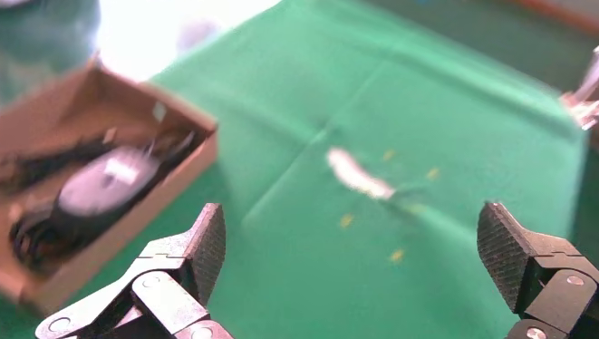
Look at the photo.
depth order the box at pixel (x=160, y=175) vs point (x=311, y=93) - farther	Point (x=311, y=93).
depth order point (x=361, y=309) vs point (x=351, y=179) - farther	Point (x=351, y=179).
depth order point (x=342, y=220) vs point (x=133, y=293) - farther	Point (x=342, y=220).
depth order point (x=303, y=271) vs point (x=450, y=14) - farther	Point (x=450, y=14).
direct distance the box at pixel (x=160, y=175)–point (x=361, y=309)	253 mm.
